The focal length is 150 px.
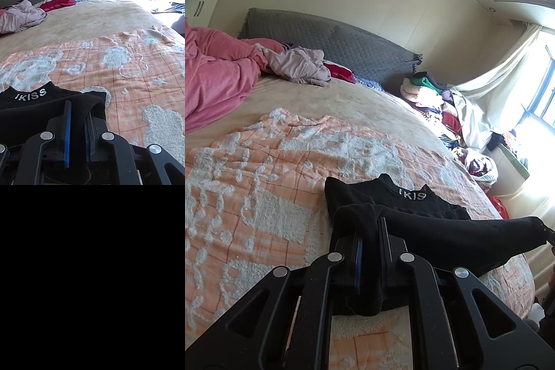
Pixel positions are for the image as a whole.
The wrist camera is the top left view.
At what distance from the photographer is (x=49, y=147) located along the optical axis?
0.241 ft

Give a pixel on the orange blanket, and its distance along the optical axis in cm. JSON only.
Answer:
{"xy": [153, 83], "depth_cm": 36.0}

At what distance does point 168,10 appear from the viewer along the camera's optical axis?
1.244 metres

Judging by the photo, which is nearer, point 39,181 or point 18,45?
point 39,181

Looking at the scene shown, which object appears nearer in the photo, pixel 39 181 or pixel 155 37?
pixel 39 181

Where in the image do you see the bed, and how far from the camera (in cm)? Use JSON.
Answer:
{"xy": [103, 21], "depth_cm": 80.7}

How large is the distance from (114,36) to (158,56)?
0.256 metres

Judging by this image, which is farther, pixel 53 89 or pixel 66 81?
pixel 66 81

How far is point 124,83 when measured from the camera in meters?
0.382

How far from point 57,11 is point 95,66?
1152mm

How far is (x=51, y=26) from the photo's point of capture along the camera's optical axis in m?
0.945

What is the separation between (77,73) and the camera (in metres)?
0.459

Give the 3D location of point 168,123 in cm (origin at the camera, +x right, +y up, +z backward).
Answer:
(14.8, -6.5, -27.0)

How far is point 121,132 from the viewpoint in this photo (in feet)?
0.928

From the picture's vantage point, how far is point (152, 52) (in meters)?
0.467

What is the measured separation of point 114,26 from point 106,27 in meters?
0.043

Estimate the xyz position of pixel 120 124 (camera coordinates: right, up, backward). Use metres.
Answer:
(0.056, -0.065, -0.298)

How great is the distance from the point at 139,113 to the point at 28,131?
0.232 metres

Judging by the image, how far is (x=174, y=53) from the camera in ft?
1.415
